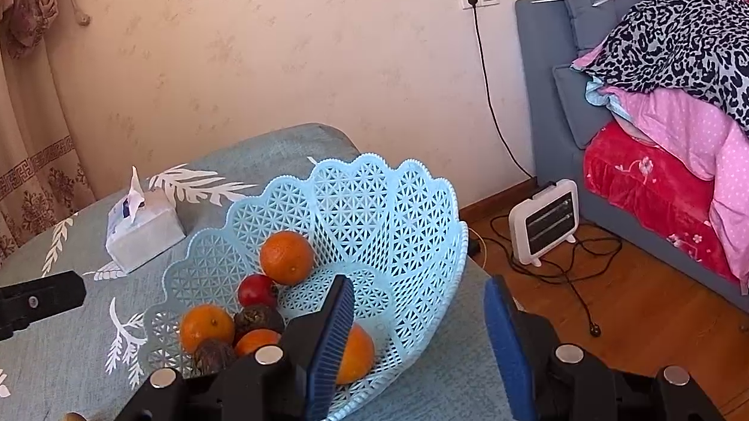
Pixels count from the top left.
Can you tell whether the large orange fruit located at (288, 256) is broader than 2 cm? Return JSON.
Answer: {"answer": true}
